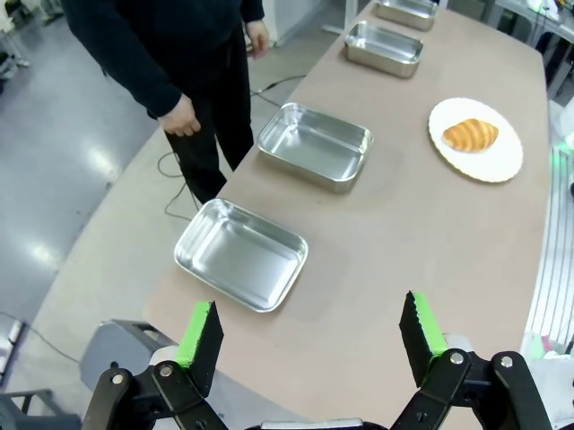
Along the camera's viewing axis, the surface at (11, 248) is 5.2 feet out.
Along the camera's viewing axis, the surface at (145, 151) is 5.9 feet out.
Along the camera's viewing axis, the surface at (188, 296) is 1.6 feet out.
Along the camera's viewing axis, the surface at (83, 229) is 5.3 feet out.
